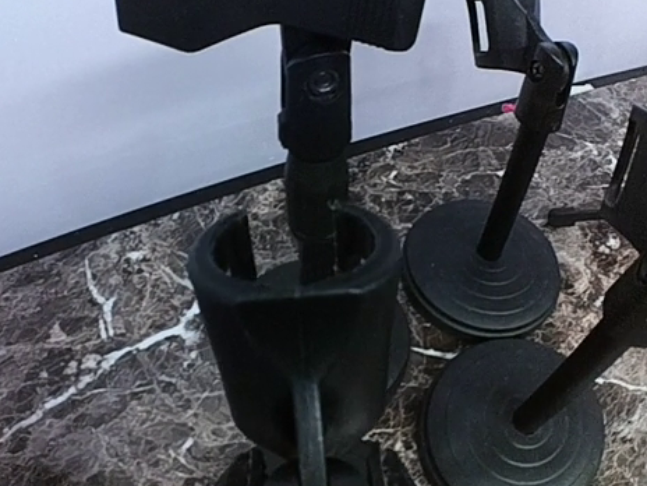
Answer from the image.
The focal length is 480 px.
The nearer to the camera, of pixel [430, 197] and pixel [343, 356], is pixel [343, 356].
Taking depth into account, pixel [551, 266] and pixel [227, 358] are 27.4 centimetres apart.
The camera is separated from pixel [632, 485] by 21.8 centimetres.
Measured in 3D, the distance from pixel [430, 197] to pixel [343, 356] is 29.1 centimetres.
In this photo, of pixel [227, 358] and pixel [551, 266], the one closer to the camera is pixel [227, 358].
In this image, the depth of pixel [612, 309] is roughly 14.4 centimetres.
